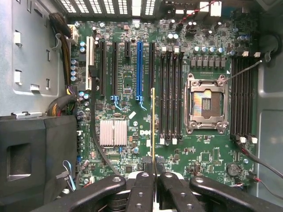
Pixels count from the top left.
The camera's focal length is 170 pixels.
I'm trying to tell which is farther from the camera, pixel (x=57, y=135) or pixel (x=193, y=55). pixel (x=193, y=55)
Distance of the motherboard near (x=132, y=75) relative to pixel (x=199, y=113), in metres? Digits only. 0.130
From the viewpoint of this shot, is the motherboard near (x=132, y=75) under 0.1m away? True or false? False
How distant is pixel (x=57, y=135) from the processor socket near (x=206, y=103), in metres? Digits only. 0.233
